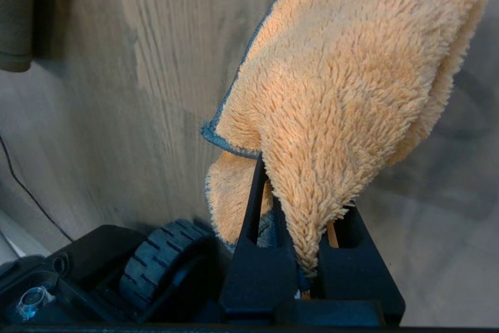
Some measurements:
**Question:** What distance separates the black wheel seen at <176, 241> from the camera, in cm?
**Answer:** 39.9 cm from the camera.

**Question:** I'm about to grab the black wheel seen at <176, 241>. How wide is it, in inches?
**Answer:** About 2.2 in.

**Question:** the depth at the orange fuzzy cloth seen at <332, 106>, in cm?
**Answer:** The orange fuzzy cloth seen at <332, 106> sits about 8.6 cm away.

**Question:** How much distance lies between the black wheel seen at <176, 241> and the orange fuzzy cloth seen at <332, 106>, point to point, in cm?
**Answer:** Best guess: 36.3 cm.

